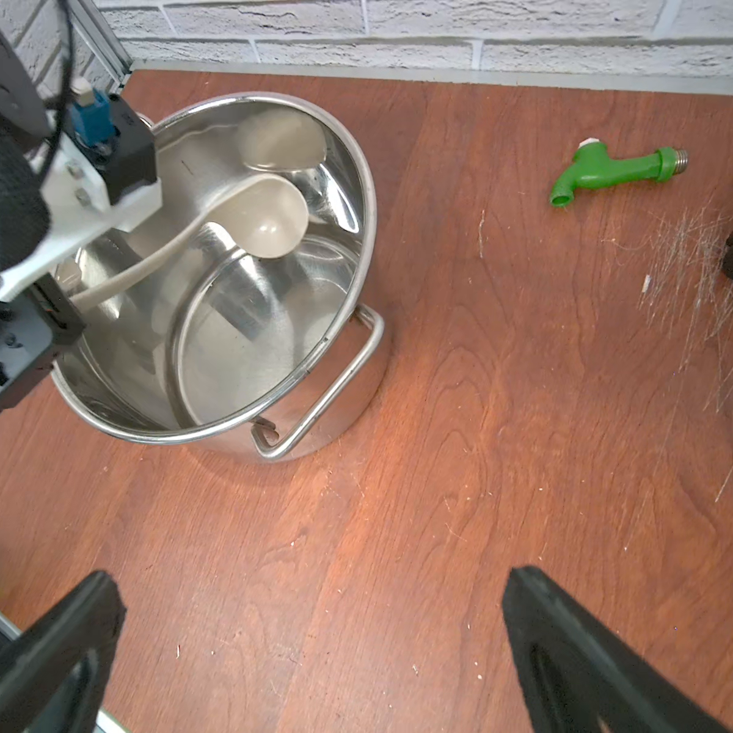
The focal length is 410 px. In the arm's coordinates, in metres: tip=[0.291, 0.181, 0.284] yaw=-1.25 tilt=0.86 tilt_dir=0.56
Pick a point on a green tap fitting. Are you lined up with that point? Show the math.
Green tap fitting: at (594, 171)
Spot straight below the gripper: (406, 549)
Offset right in the picture ≈ 0.197 m
Offset up in the picture ≈ 0.308 m
Picture right, in the arm's axes = (cos(yaw), sin(yaw)) = (cos(-1.25), sin(-1.25)) = (0.315, -0.949)
Picture up, in the arm's axes = (-sin(yaw), cos(yaw)) = (0.949, 0.315)
Move = offset right · picture right + offset up · picture up = 0.197 · (0.315, -0.949) + 0.308 · (0.949, 0.315) = (0.354, -0.090) m
New position = tip + move = (0.291, 0.181) + (0.354, -0.090) = (0.645, 0.091) m
Distance to move = √(0.354² + (-0.090)²) = 0.365 m
Lined up (within 0.02 m)? 0.365 ≥ 0.02, so no
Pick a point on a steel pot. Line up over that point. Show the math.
Steel pot: at (235, 357)
Spot straight below the gripper: (406, 549)
Offset right in the picture ≈ -0.169 m
Offset up in the picture ≈ 0.175 m
Picture right, in the arm's axes = (cos(yaw), sin(yaw)) = (cos(-1.25), sin(-1.25)) = (0.315, -0.949)
Picture up, in the arm's axes = (-sin(yaw), cos(yaw)) = (0.949, 0.315)
Move = offset right · picture right + offset up · picture up = -0.169 · (0.315, -0.949) + 0.175 · (0.949, 0.315) = (0.113, 0.216) m
New position = tip + move = (0.291, 0.181) + (0.113, 0.216) = (0.404, 0.397) m
Distance to move = √(0.113² + 0.216²) = 0.244 m
Lined up already (within 0.02 m)? 0.244 ≥ 0.02, so no
